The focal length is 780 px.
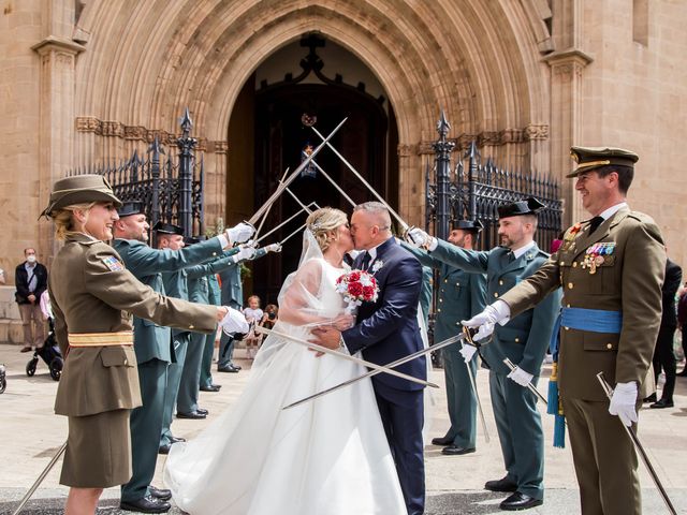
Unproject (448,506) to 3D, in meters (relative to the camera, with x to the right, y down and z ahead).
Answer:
(0.63, 1.49, 4.64)

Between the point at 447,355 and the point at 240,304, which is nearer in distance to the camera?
the point at 447,355

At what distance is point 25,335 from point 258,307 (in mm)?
3621

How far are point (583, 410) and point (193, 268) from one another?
15.9 ft

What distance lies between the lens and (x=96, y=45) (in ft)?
43.1

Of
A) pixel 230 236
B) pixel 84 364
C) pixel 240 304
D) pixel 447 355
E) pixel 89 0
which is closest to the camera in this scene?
pixel 84 364

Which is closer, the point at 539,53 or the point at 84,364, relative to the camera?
the point at 84,364

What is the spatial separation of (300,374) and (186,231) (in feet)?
23.8

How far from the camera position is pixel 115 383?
3549 millimetres

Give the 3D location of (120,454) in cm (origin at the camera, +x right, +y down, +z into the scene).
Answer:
(-101, 90, 354)

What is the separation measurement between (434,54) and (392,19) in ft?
3.31

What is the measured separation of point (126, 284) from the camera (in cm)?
357

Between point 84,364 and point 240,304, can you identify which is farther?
point 240,304

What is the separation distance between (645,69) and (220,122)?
792cm

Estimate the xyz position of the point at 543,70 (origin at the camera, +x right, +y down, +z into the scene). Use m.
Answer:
(3.52, -3.29, 13.66)

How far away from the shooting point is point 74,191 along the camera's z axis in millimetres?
3631

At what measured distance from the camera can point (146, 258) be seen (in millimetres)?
4680

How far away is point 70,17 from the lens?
42.7 ft

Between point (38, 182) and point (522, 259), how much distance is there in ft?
33.9

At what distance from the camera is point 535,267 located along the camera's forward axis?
191 inches

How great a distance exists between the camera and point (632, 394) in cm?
329

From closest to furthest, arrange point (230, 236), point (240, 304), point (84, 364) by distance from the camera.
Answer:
point (84, 364) < point (230, 236) < point (240, 304)

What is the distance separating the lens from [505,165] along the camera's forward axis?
13.8m
